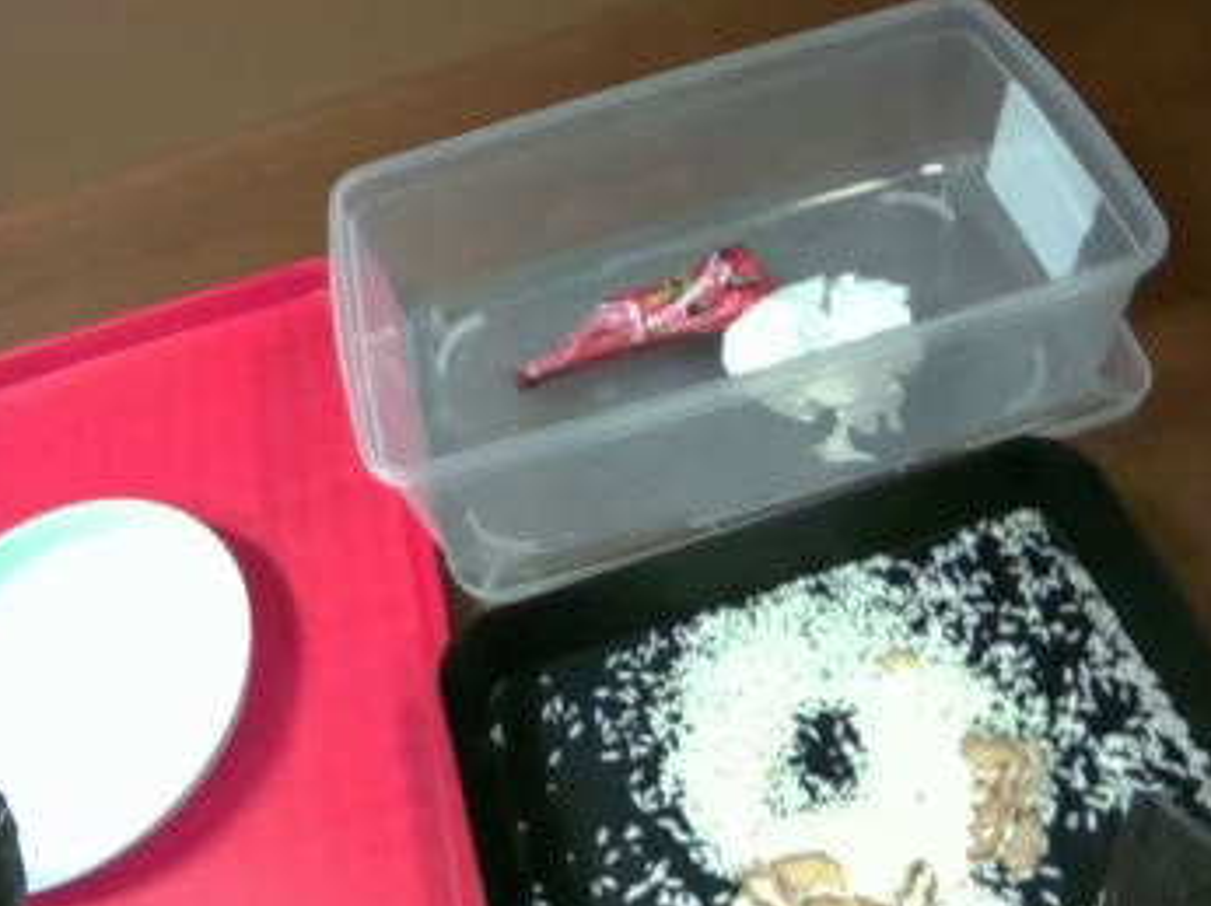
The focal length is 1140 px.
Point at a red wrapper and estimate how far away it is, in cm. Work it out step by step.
Position in the image: (680, 309)
Opposite edges: (515, 381), (764, 269)
Size in pixels = √((764 − 515)² + (381 − 269)²) = 273 px
Physical size ≈ 13.2 cm
Depth = focal length × physical size ÷ size in pixels = 1140 × 13.2 ÷ 273 = 55.1 cm
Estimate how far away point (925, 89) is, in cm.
54.3
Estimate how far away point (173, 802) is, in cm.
45.8
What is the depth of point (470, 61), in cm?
73.0
